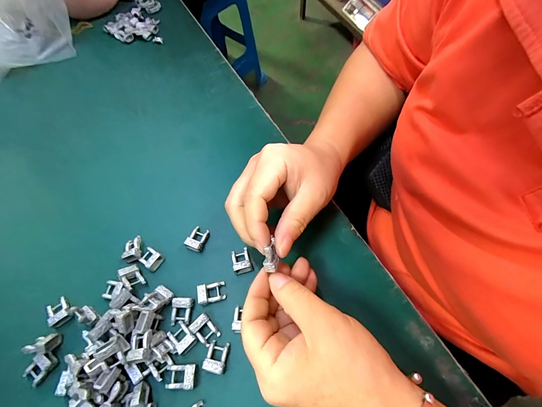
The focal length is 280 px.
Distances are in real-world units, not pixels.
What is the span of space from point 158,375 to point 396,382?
172 millimetres

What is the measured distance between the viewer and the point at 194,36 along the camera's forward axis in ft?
1.440

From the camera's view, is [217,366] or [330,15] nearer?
[217,366]

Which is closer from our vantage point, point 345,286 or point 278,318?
point 278,318

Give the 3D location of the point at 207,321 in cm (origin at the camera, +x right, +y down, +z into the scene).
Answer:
(-5.4, 9.9, 23.2)

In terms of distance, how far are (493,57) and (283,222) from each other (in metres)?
0.164

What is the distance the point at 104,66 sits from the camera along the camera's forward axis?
426 mm

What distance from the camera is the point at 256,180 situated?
204 millimetres

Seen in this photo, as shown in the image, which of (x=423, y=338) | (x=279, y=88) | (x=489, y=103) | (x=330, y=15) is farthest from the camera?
(x=330, y=15)

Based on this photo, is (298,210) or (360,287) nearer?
(298,210)

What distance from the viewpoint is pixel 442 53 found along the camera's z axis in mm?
186

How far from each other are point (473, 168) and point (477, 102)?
0.043 meters

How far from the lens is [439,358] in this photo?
0.220 metres

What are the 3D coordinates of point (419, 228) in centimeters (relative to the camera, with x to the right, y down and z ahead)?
(12.9, 2.2, 24.1)

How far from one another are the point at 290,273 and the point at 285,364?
68 mm

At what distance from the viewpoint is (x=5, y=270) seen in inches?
10.77

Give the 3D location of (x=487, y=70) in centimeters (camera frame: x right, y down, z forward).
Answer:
(13.2, -8.1, 16.8)

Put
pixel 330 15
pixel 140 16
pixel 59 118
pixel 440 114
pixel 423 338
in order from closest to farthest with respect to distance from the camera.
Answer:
pixel 440 114
pixel 423 338
pixel 59 118
pixel 140 16
pixel 330 15

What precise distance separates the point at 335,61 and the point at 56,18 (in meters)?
1.356

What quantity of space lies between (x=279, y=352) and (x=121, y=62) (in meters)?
0.465

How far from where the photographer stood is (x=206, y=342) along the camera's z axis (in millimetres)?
228

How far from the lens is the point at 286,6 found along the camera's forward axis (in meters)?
1.457

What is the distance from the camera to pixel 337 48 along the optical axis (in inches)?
59.04
